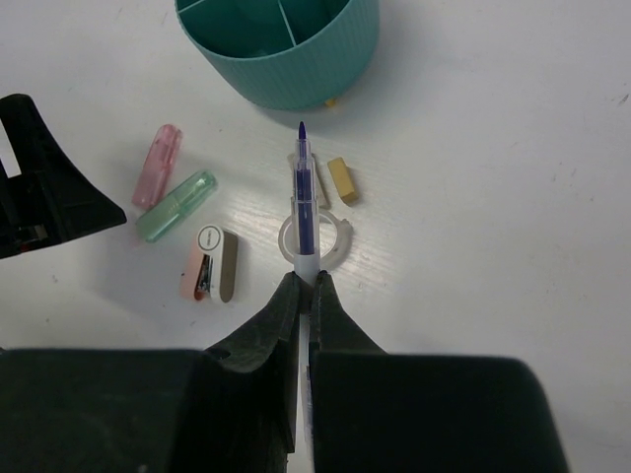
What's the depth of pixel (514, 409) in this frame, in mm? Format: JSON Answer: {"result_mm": 31}
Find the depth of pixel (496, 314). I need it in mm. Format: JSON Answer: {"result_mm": 277}
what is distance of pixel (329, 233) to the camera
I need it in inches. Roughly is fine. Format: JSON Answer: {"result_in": 13}
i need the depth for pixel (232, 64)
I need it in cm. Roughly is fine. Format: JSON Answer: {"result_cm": 27}
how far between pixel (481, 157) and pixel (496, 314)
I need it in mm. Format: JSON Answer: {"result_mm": 121}
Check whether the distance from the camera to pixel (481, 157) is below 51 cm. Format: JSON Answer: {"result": true}
